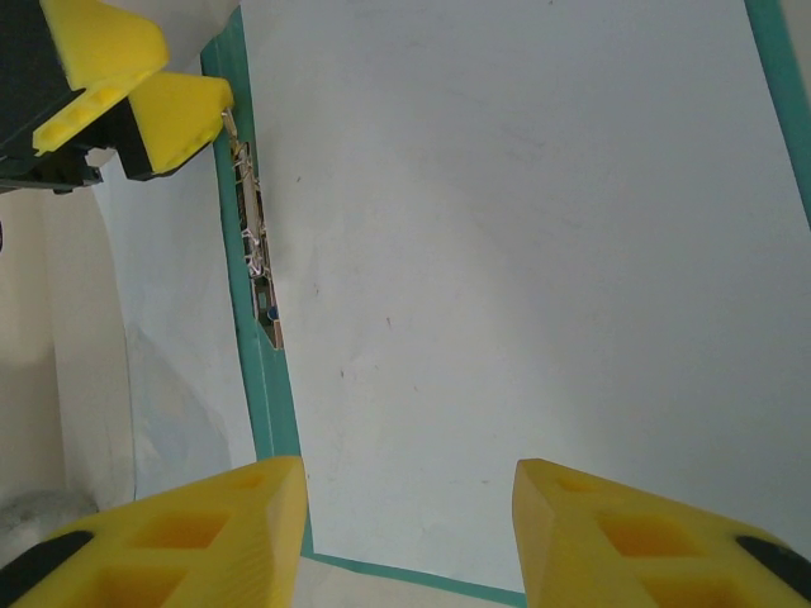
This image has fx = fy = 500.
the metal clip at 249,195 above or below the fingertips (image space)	Above.
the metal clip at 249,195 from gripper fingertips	20.6 cm.
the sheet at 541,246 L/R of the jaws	Right.
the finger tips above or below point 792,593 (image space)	Above.
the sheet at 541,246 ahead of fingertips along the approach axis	8.3 cm.
